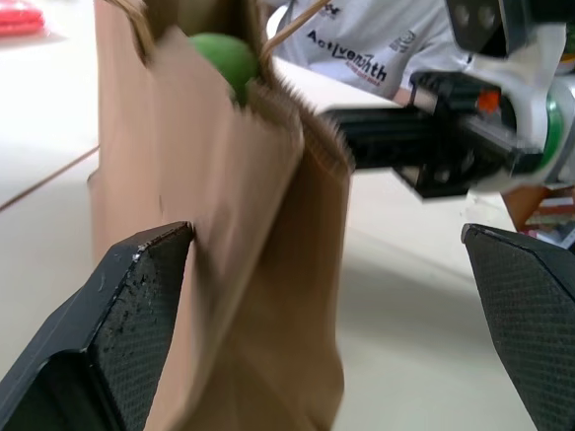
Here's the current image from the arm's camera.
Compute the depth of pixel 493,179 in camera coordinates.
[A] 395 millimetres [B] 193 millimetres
B
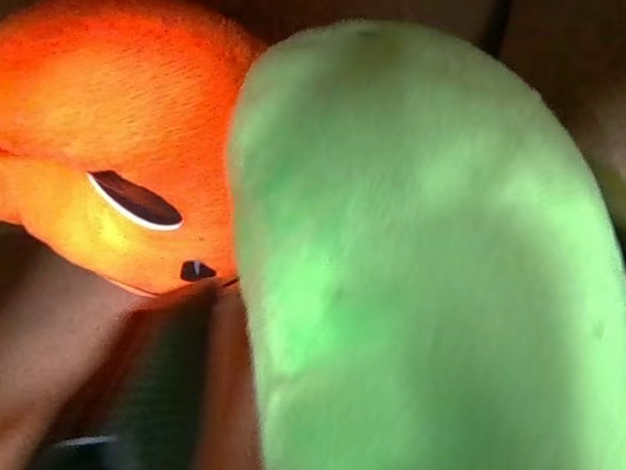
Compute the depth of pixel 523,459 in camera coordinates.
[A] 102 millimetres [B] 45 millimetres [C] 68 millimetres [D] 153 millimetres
C
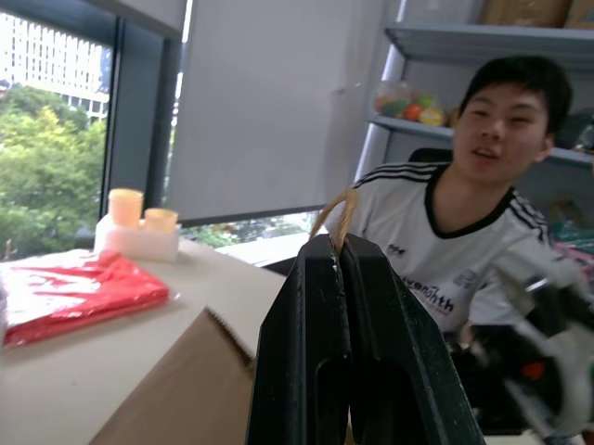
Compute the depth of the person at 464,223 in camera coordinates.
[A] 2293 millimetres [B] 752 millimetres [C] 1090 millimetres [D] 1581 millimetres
B
